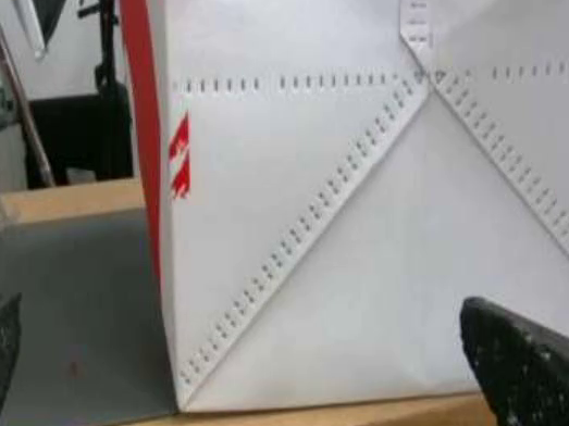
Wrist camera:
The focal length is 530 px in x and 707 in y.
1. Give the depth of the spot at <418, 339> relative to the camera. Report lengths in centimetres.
Depth: 21cm.
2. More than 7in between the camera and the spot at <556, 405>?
no
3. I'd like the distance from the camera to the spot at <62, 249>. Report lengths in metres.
Depth: 0.43m.
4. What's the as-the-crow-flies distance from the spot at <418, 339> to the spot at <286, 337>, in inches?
I get 2in.
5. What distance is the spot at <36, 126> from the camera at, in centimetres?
That's 265cm.
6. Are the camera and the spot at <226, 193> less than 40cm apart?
yes
